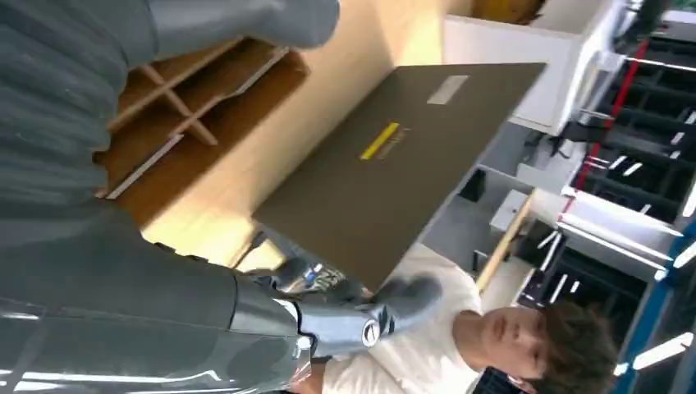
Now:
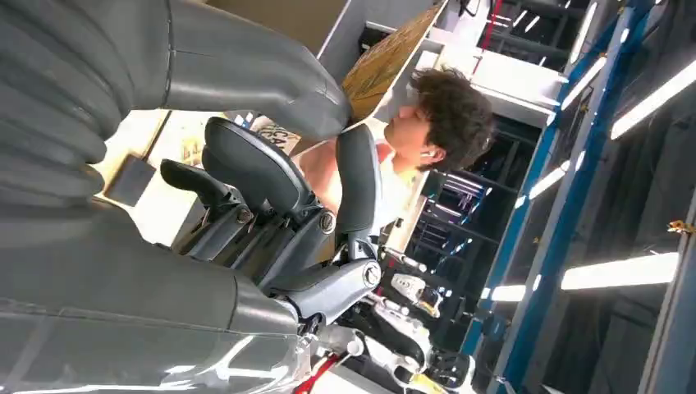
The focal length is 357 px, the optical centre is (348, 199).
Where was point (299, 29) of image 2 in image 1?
[381, 222]
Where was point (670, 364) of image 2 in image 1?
out of view
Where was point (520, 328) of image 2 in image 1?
out of view
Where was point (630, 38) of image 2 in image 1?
out of view
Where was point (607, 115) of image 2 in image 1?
out of view
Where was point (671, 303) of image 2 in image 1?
out of view
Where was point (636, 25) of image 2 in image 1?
out of view
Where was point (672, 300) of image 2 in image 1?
out of view
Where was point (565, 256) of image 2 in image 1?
out of view
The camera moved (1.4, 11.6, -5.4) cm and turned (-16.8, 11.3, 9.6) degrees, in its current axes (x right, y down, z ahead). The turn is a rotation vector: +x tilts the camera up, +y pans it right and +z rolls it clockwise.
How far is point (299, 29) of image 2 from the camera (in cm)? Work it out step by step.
Match in image 1: (381, 222)
Lens distortion: small
Corrected for the turn = (381, 222) rotated by (16.8, -11.3, -9.6) degrees = (305, 116)
Parallax in y = 116 − 29 = 87 px
Pixels from centre = 116 − 199 = -83 px
Depth = (focal length × move down − pixels from centre × move ahead) / parallax = (357 × 11.6 − (-83) × (-5.4)) / 87 = (4141.2 − 448.2) / 87 = 3693 / 87 = 42.4 cm
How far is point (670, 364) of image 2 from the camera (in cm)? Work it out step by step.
Match in image 1: out of view, so can't triangulate
Estimated depth ≈ 176.0 cm
